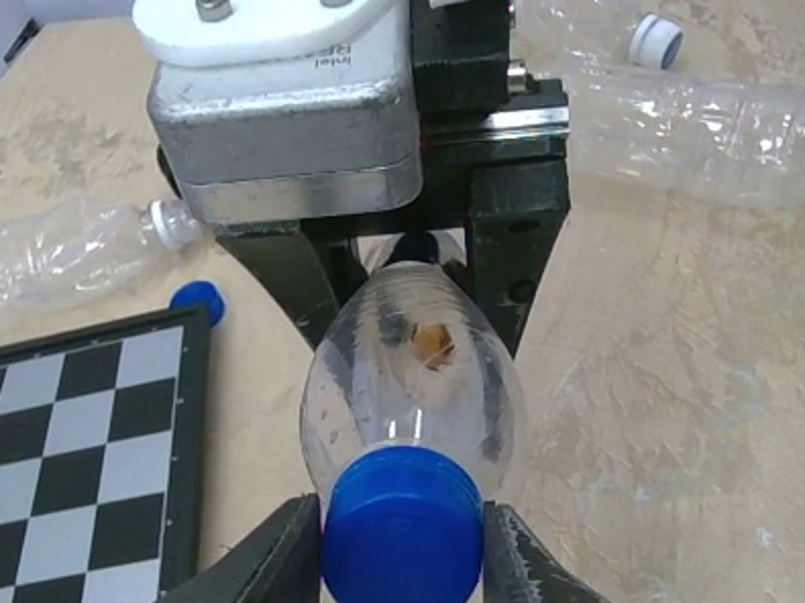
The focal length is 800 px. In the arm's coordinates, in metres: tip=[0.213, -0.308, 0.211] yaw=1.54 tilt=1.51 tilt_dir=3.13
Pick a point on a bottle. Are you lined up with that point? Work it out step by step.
Bottle: at (414, 406)
Spot straight below the gripper: (399, 524)
Error right in the picture: about 0.002 m
Error up in the picture: about 0.028 m
Picture right, in the arm's axes = (cos(yaw), sin(yaw)) = (cos(1.54), sin(1.54)) = (0.031, 1.000)
Picture up, in the arm's axes = (-sin(yaw), cos(yaw)) = (-1.000, 0.031)
Move = error right * picture right + error up * picture up = 0.002 * (0.031, 1.000) + 0.028 * (-1.000, 0.031) = (-0.028, 0.003) m
New position = tip + move = (0.213, -0.308) + (-0.028, 0.003) = (0.185, -0.305) m
Length of the move = sqrt((-0.028)^2 + 0.003^2) = 0.028 m
Lined up (within 0.02 m)? 0.028 >= 0.02, so no
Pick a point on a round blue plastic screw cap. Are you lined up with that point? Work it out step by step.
Round blue plastic screw cap: at (196, 294)
Spot straight below the gripper: (399, 524)
Error right in the picture: about -0.175 m
Error up in the picture: about 0.262 m
Picture right, in the arm's axes = (cos(yaw), sin(yaw)) = (cos(1.54), sin(1.54)) = (0.031, 1.000)
Picture up, in the arm's axes = (-sin(yaw), cos(yaw)) = (-1.000, 0.031)
Move = error right * picture right + error up * picture up = -0.175 * (0.031, 1.000) + 0.262 * (-1.000, 0.031) = (-0.267, -0.167) m
New position = tip + move = (0.213, -0.308) + (-0.267, -0.167) = (-0.054, -0.475) m
Length of the move = sqrt((-0.267)^2 + (-0.167)^2) = 0.315 m
Lined up (within 0.02 m)? 0.315 >= 0.02, so no
